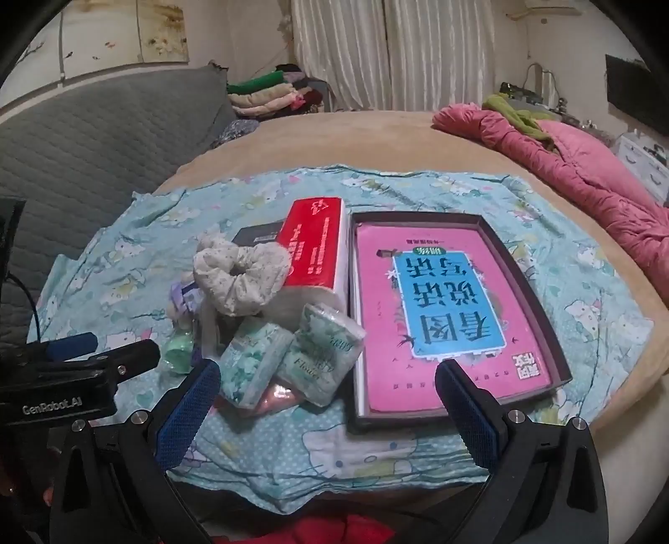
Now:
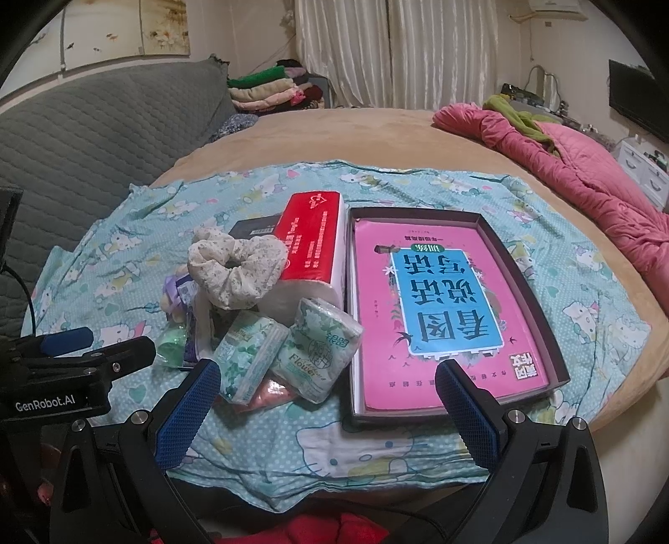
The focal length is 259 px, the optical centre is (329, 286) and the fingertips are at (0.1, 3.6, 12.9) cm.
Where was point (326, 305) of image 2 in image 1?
[330, 310]
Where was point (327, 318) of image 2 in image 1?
[330, 323]
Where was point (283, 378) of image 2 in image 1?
[288, 382]
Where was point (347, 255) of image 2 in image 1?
[349, 259]
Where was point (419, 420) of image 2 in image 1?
[423, 421]
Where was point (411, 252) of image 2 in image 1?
[413, 255]
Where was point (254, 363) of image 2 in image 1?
[260, 368]
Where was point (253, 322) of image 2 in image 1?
[259, 328]
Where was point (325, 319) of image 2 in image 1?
[329, 324]
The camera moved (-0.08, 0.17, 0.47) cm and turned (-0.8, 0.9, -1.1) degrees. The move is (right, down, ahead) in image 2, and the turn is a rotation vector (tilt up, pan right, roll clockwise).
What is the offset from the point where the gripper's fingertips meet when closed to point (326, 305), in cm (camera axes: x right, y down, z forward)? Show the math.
In image 1: (330, 310)
Lens distortion: small
With the camera's turn undone = (330, 310) rotated by (0.8, -0.9, 1.1) degrees = (326, 306)
Parallax in y = 306 − 305 = 1 px, too small to triangulate
Estimated depth ≈ 20.6 cm
Right of the camera = (x − centre x) × depth / focal length = (326 − 329) × 20.6 / 259 = -0.2 cm
Down from the camera = (y − centre y) × depth / focal length = (305 − 286) × 20.6 / 259 = 1.5 cm
Offset = (right, down, depth) − fingertips = (-0.2, 1.5, 20.6) − (0.1, 3.6, 12.9) = (-0.3, -2.1, 7.7) cm
Is that point where the fingertips would close? no
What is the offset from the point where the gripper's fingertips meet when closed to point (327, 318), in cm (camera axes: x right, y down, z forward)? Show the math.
In image 1: (330, 323)
Lens distortion: small
With the camera's turn undone = (330, 323) rotated by (0.8, -0.9, 1.1) degrees = (325, 319)
Parallax in x = 325 − 327 = -2 px, too small to triangulate
Estimated depth ≈ 19.3 cm
Right of the camera = (x − centre x) × depth / focal length = (327 − 329) × 19.3 / 259 = -0.1 cm
Down from the camera = (y − centre y) × depth / focal length = (318 − 286) × 19.3 / 259 = 2.4 cm
Offset = (right, down, depth) − fingertips = (-0.1, 2.4, 19.3) − (0.1, 3.6, 12.9) = (-0.2, -1.2, 6.4) cm
Is that point where the fingertips would close? no
